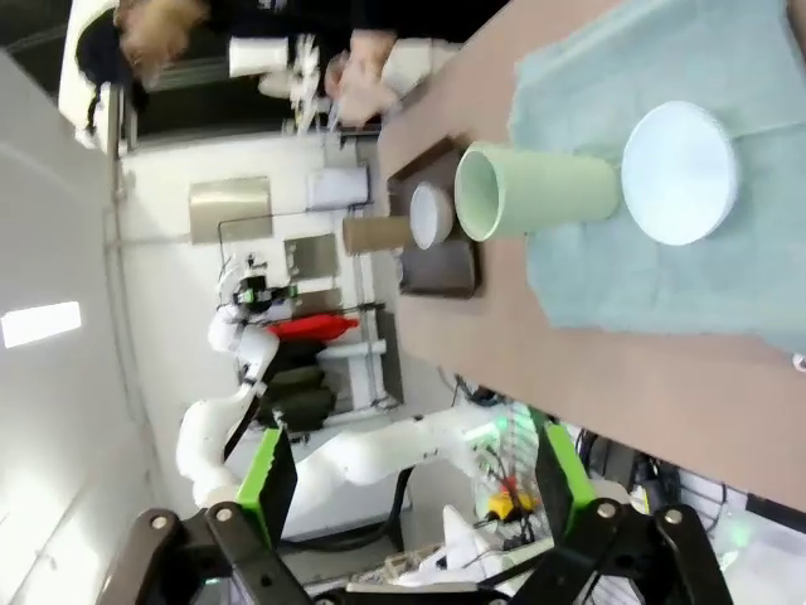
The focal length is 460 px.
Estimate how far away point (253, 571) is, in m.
0.077
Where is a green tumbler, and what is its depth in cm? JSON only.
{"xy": [535, 192], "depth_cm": 38.7}
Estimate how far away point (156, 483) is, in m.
4.026
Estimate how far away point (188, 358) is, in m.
4.412
